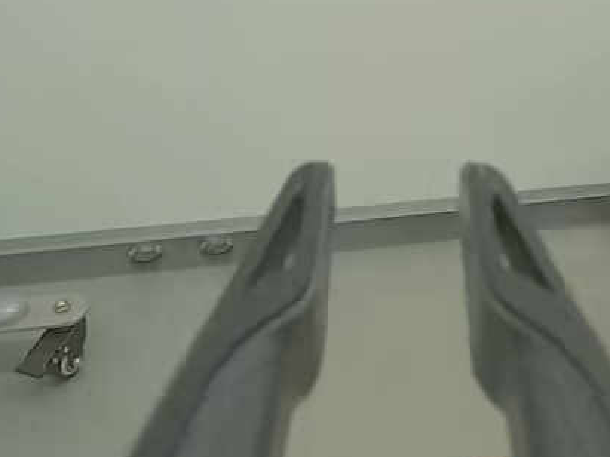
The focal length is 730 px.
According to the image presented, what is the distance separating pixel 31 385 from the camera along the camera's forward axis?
75.9cm

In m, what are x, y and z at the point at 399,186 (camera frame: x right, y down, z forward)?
(0.112, -0.048, 0.844)

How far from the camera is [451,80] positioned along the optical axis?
0.775m

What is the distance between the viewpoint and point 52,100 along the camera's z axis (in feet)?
2.417

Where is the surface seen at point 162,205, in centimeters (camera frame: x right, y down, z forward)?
(-15.3, -2.6, 82.2)

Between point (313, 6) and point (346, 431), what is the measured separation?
16.03 inches

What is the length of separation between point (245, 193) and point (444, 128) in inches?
9.23

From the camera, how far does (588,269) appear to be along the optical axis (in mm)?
858

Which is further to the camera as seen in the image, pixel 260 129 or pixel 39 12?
pixel 260 129

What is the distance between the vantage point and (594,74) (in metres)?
0.792

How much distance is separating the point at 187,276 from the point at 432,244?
0.300m

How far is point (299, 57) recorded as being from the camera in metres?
0.740

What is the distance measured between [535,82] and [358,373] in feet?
1.212

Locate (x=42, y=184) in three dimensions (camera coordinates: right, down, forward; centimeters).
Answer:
(-27.1, -4.7, 78.9)

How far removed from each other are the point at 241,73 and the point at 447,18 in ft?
0.723

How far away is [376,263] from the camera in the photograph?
2.917 ft

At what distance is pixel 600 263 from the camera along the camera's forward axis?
2.856 ft

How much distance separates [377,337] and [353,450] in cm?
14.2

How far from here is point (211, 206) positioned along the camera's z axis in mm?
830
